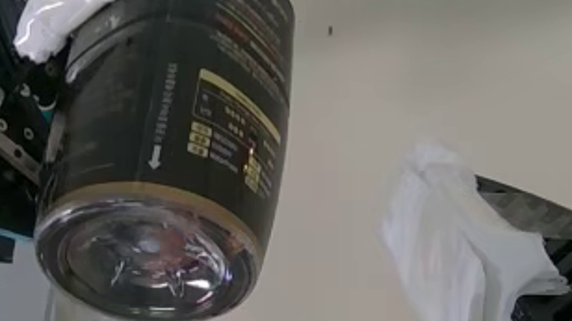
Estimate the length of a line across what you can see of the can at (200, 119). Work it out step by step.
Physical size ≈ 6.5 cm
Edge pixels: (65, 94), (284, 135)
Size in pixels = sqrt((284 - 65)^2 + (135 - 94)^2) = 223 px
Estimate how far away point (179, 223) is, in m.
0.184
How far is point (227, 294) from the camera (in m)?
0.202
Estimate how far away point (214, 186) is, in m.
0.186
